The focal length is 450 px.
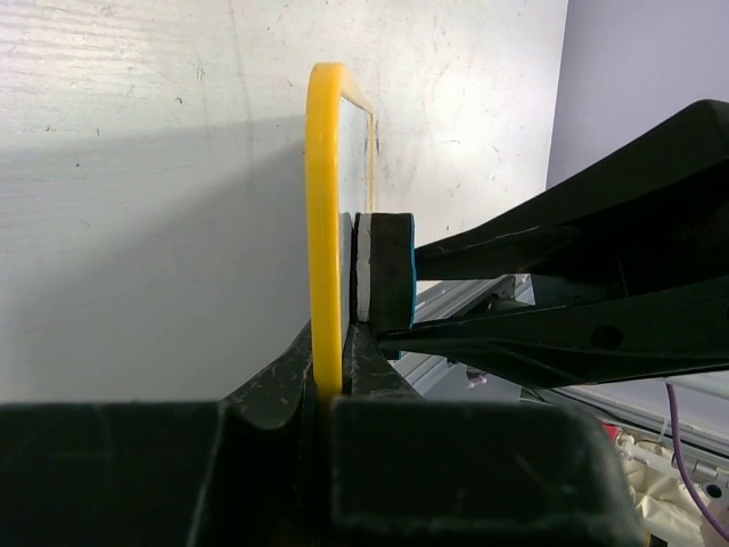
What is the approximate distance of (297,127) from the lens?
30.1 cm

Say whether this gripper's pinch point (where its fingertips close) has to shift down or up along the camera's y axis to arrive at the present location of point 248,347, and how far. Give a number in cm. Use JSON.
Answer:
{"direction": "down", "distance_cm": 3.1}

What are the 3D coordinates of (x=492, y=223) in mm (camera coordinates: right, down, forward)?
(50, -20, 165)

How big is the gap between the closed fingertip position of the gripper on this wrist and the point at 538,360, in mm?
75

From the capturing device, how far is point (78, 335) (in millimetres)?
218

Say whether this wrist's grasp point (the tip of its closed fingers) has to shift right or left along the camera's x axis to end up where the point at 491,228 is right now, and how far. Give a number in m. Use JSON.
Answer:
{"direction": "right", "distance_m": 0.055}

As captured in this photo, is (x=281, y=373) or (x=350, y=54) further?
(x=350, y=54)

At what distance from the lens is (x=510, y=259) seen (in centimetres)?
18.3

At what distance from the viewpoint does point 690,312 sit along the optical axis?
0.120m

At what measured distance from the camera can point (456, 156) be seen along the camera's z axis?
48.5cm

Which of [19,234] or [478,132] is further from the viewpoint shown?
[478,132]

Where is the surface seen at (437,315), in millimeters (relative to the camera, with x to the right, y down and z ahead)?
(97, 44, 530)

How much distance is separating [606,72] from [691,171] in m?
0.706

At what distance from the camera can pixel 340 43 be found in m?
0.316

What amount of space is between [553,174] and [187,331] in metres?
0.716

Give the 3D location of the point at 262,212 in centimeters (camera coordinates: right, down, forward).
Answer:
(-6.1, -4.3, 29.3)

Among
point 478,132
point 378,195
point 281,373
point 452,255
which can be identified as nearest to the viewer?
point 281,373

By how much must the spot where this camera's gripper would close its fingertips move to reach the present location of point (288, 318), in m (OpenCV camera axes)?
(-0.045, 0.014, 0.184)

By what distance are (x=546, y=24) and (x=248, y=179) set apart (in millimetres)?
550

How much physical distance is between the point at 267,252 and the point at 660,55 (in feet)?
2.263

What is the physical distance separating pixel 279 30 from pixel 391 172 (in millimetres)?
159

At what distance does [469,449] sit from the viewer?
0.104 feet

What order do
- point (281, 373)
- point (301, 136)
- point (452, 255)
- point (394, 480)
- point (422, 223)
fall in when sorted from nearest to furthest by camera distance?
point (394, 480) → point (281, 373) → point (452, 255) → point (301, 136) → point (422, 223)

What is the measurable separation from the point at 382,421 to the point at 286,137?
0.286m

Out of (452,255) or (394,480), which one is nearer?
(394,480)

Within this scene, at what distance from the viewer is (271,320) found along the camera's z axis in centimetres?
32.0

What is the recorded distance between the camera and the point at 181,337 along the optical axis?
26.5 centimetres
